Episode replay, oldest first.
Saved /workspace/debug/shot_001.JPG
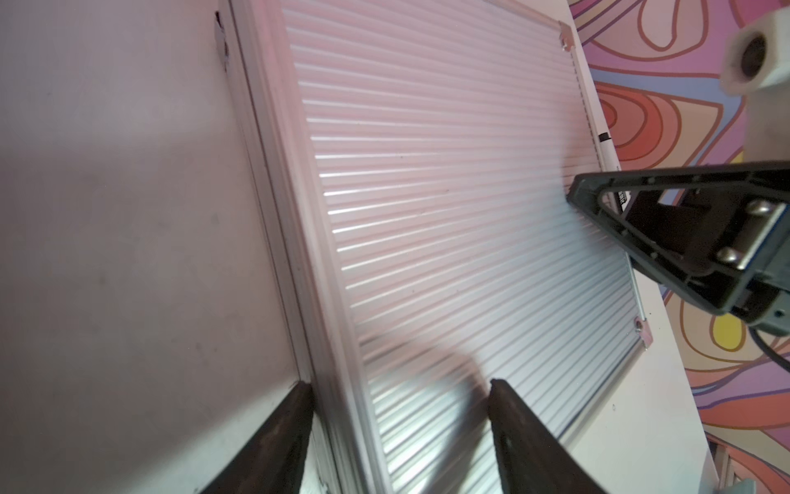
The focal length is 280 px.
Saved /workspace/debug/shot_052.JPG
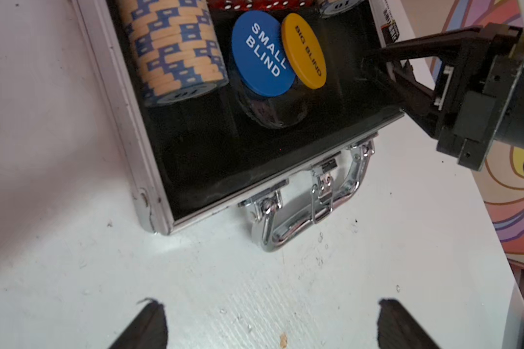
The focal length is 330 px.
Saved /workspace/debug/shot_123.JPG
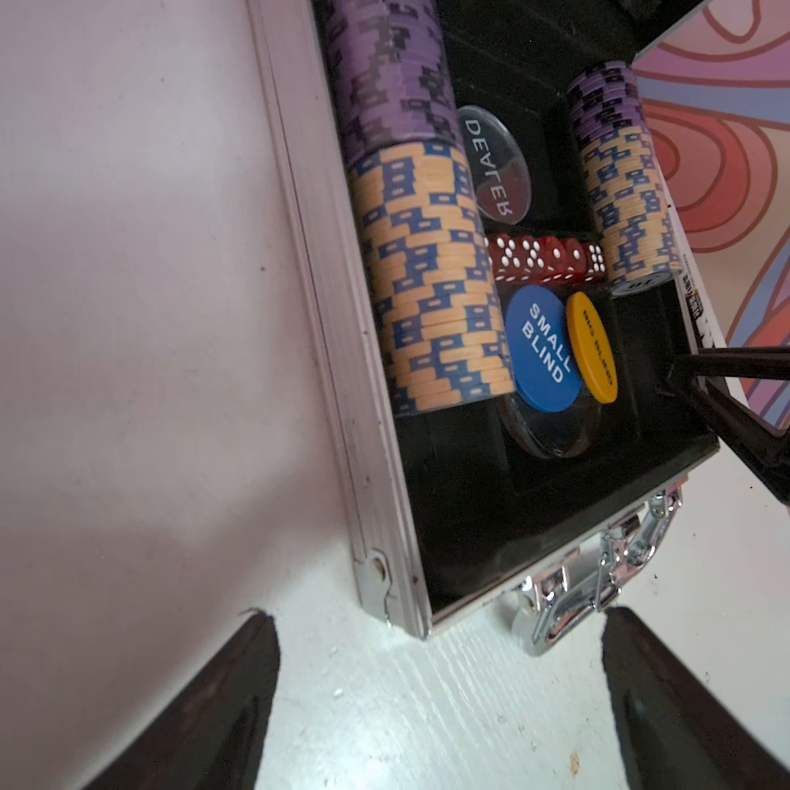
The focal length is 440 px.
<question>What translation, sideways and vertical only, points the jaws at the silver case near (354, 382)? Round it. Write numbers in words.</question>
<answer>Left: two centimetres, up: four centimetres.</answer>
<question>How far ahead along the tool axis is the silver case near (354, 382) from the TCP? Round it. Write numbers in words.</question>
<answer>Four centimetres.</answer>
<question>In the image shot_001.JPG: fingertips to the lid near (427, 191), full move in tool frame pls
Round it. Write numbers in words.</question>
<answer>Right: one centimetre, up: six centimetres, forward: three centimetres.</answer>
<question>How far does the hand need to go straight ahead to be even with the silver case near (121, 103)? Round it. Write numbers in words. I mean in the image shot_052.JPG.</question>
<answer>Seven centimetres.</answer>
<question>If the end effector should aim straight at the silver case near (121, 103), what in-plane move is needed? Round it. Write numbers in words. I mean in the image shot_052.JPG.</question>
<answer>Left: six centimetres, up: four centimetres.</answer>
